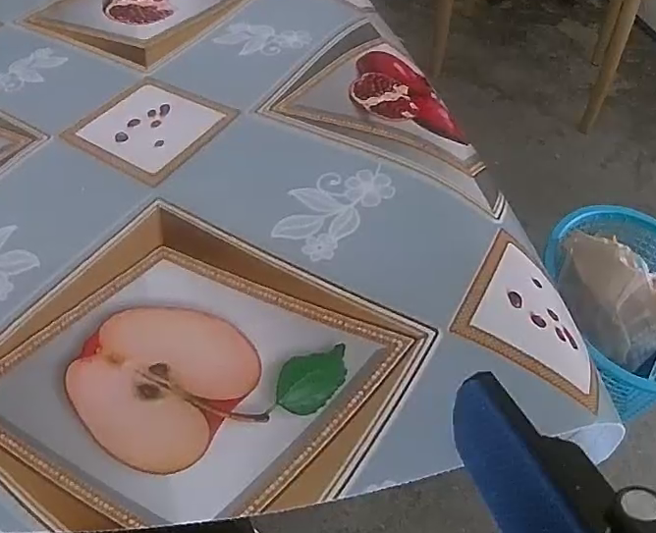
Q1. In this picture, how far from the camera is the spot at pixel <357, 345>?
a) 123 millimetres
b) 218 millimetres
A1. b) 218 millimetres

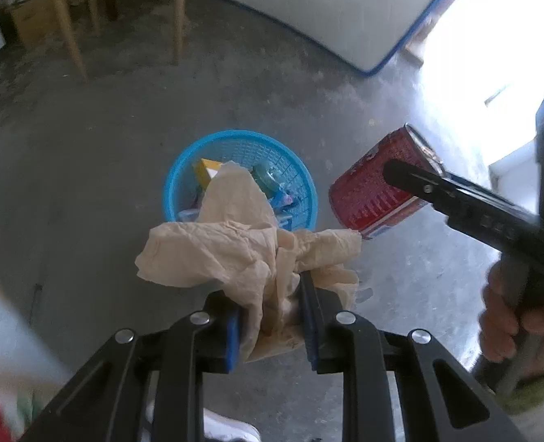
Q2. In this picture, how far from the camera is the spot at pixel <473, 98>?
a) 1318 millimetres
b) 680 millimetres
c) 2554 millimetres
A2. a) 1318 millimetres

